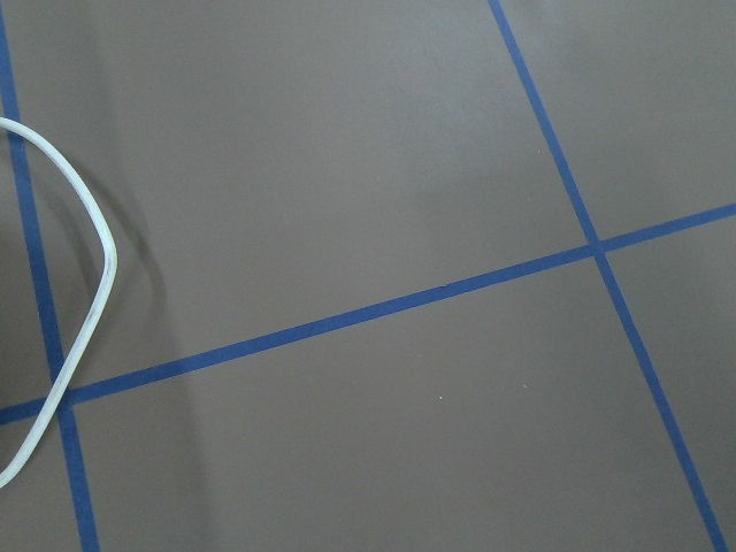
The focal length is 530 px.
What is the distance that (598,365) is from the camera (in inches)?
16.08

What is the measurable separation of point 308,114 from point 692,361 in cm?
36.1

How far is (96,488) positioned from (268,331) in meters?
0.146

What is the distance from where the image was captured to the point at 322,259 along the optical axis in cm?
39.7

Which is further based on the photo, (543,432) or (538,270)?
(538,270)

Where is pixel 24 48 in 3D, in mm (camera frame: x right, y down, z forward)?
(-260, -174, 402)

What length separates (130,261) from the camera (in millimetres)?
376

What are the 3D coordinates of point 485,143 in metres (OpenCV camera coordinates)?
(0.097, -0.111, 0.440)

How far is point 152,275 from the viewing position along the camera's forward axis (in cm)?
37.7

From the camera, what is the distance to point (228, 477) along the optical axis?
1.156 feet

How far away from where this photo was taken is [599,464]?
1.280 feet

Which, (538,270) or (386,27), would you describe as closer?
(538,270)

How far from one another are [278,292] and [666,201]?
0.332m

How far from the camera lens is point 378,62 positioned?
44.4 centimetres

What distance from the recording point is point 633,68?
1.574 feet

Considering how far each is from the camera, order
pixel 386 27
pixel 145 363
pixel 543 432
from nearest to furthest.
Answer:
1. pixel 145 363
2. pixel 543 432
3. pixel 386 27

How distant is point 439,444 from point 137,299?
0.235 metres

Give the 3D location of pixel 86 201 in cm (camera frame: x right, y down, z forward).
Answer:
(-18.8, -5.1, 35.7)

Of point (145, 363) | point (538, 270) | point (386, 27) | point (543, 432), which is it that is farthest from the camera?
point (386, 27)

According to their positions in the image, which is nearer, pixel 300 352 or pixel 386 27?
pixel 300 352

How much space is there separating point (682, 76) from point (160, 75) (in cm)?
45.5

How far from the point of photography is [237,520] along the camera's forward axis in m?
0.347

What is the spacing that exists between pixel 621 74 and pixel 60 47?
1.533ft
